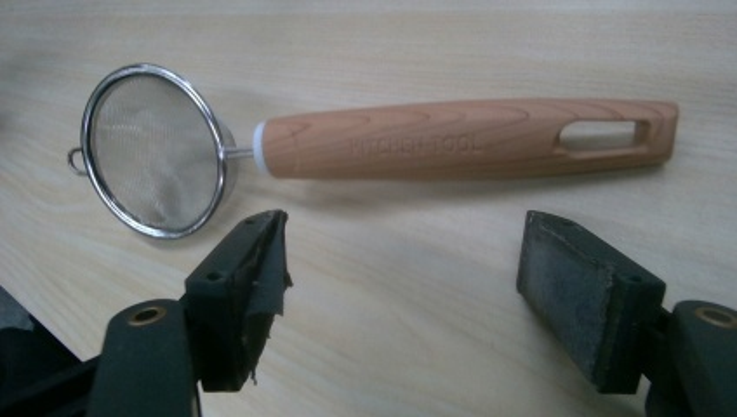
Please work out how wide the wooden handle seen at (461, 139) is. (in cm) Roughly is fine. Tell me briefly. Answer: Somewhere near 2 cm.
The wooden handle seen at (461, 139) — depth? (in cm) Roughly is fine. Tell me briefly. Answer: 11 cm, roughly.
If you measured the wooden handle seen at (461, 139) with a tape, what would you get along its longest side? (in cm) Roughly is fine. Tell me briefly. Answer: I'd guess 12 cm.
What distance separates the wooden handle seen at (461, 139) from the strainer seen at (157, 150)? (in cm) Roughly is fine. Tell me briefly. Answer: Estimated: 15 cm.
